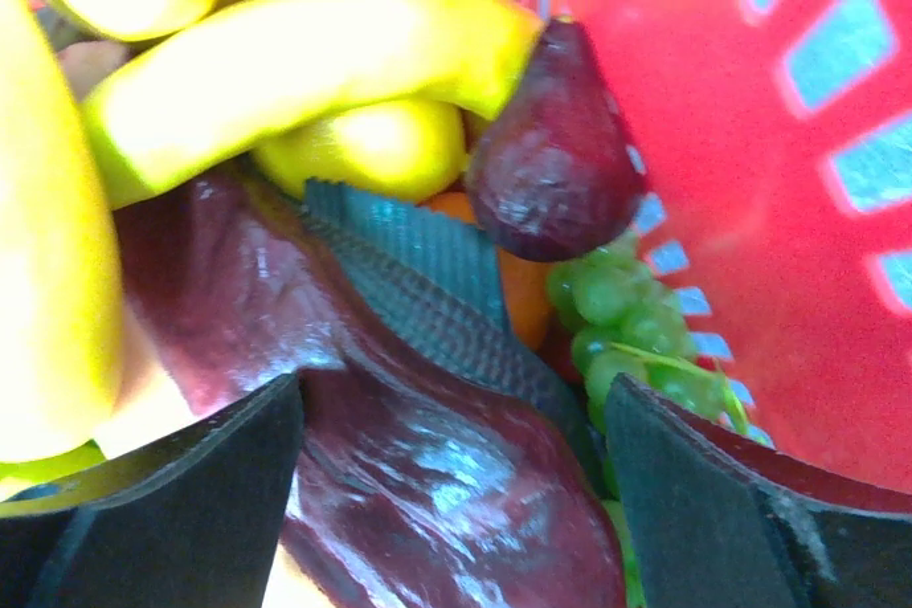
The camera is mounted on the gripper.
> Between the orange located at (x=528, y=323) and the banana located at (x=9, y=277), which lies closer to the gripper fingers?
The orange
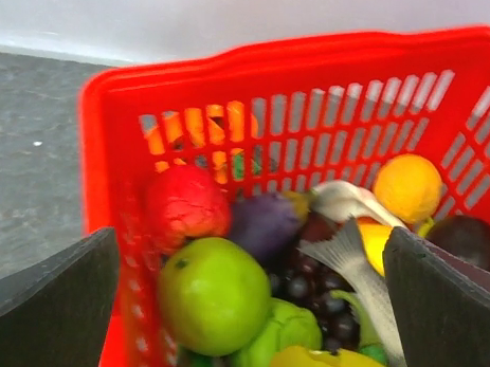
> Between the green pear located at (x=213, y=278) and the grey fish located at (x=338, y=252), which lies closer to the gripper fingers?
The green pear
